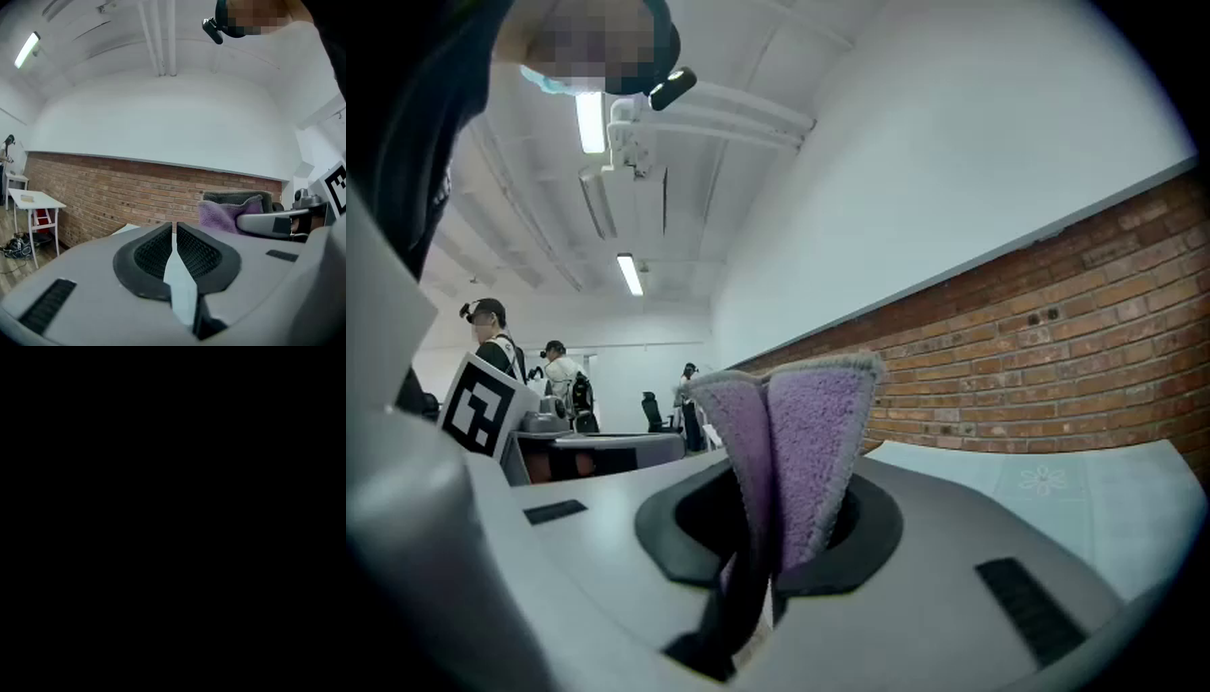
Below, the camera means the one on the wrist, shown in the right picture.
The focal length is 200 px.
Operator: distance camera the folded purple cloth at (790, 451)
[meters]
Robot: 0.075 meters
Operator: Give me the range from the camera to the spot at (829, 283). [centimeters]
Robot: 106.3 centimeters
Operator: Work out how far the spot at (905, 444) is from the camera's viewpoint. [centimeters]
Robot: 79.6 centimeters
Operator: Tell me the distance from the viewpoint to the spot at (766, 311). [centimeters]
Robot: 178.5 centimeters
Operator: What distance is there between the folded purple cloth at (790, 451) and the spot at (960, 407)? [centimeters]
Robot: 89.8 centimeters
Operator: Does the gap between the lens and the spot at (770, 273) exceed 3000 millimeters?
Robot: No
